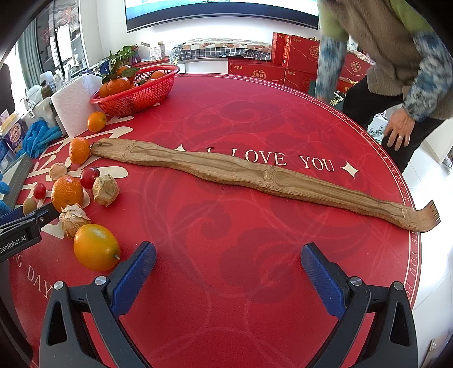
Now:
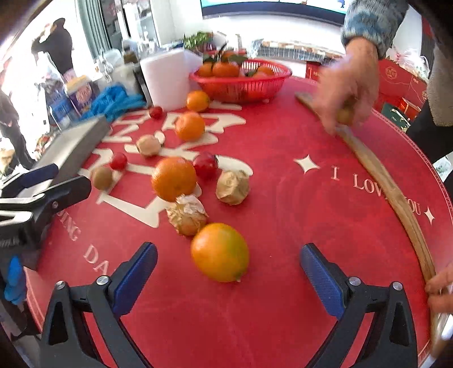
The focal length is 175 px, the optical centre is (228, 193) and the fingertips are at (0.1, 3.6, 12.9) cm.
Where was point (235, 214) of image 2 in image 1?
[110, 212]
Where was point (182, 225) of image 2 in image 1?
[68, 229]
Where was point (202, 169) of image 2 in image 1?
[88, 181]
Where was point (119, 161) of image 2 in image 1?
[39, 191]
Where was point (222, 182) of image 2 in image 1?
[93, 187]
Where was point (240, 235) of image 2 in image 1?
[106, 229]
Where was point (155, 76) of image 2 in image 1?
[62, 106]
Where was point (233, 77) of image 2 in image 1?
[123, 91]
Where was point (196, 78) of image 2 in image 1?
[94, 100]
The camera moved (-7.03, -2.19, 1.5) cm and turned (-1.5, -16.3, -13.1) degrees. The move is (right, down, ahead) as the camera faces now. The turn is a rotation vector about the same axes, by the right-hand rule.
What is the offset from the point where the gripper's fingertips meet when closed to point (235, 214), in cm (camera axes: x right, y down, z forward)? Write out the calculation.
Same point in image 1: (110, 212)
Lens distortion: too large to triangulate
Depth by eye ~ 13.8 cm
Right of the camera = (x - centre x) * depth / focal length = (235 - 228) * 13.8 / 175 = 0.6 cm
Down from the camera = (y - centre y) * depth / focal length = (214 - 193) * 13.8 / 175 = 1.7 cm
Offset = (right, down, depth) - fingertips = (0.6, 1.7, 13.8) - (0.1, 3.6, 12.9) = (0.5, -1.9, 0.9) cm
Between the fingers? maybe
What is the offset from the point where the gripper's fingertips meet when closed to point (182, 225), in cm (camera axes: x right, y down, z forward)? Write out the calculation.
Same point in image 1: (68, 229)
Lens distortion: too large to triangulate
Depth by eye ~ 11.2 cm
Right of the camera = (x - centre x) * depth / focal length = (182 - 228) * 11.2 / 175 = -2.9 cm
Down from the camera = (y - centre y) * depth / focal length = (225 - 193) * 11.2 / 175 = 2.0 cm
Offset = (right, down, depth) - fingertips = (-2.9, 2.0, 11.2) - (0.1, 3.6, 12.9) = (-3.0, -1.6, -1.7) cm
Between the fingers? no
